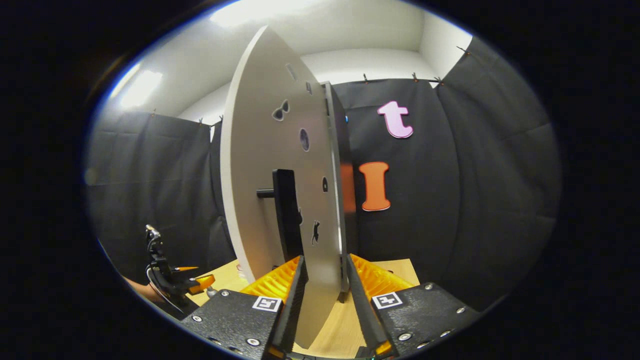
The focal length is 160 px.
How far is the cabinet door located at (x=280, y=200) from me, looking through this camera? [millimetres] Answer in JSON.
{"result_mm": 119}
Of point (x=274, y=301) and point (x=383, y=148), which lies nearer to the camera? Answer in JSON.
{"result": "point (x=274, y=301)"}
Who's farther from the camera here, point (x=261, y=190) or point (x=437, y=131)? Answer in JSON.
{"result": "point (x=437, y=131)"}
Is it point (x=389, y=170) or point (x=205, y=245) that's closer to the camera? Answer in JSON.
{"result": "point (x=389, y=170)"}
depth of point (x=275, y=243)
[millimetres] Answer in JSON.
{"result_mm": 147}
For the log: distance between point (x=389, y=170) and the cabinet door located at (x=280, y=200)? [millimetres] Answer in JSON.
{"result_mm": 621}
